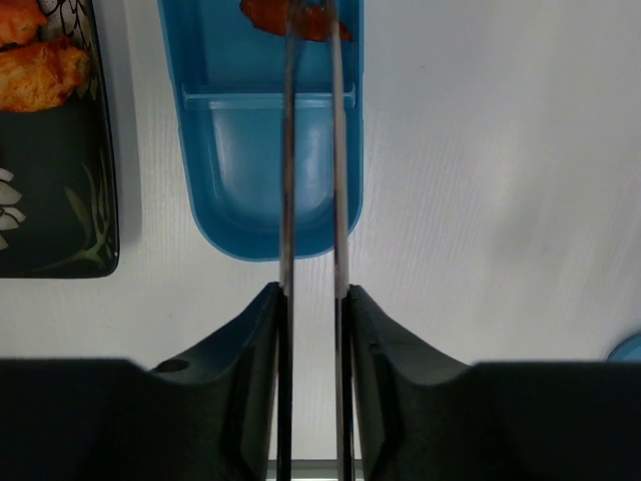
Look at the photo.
For someone facing the lens head-on, which arm, right or left, would have to reach across their body to touch the dark patterned plate near (58,214)?
A) left B) right
A
Within the frame, could more equal-width items be lined up side by side to the right of the dark patterned plate near (58,214) than to its left?
A) yes B) no
A
